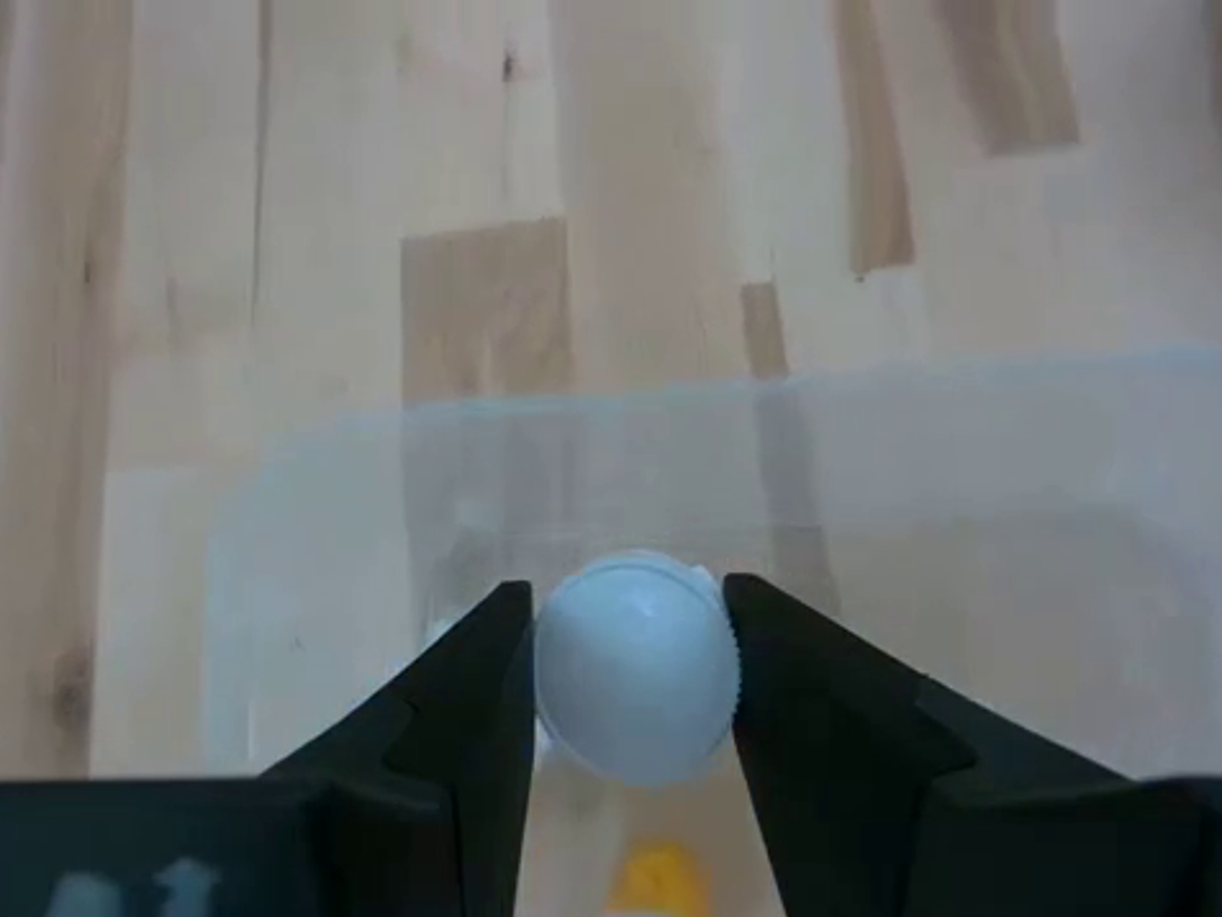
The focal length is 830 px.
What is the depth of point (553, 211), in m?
0.226
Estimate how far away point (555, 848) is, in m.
0.192
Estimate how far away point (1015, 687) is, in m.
0.183
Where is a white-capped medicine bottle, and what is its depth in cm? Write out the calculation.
Location: (635, 671)
Edge pixels: (637, 553), (637, 784)
Size in the image = 784 − 553 = 231 px
Real size ≈ 2.7 cm
Depth = focal length × real size / size in the image = 830 × 2.7 / 231 = 9.7 cm
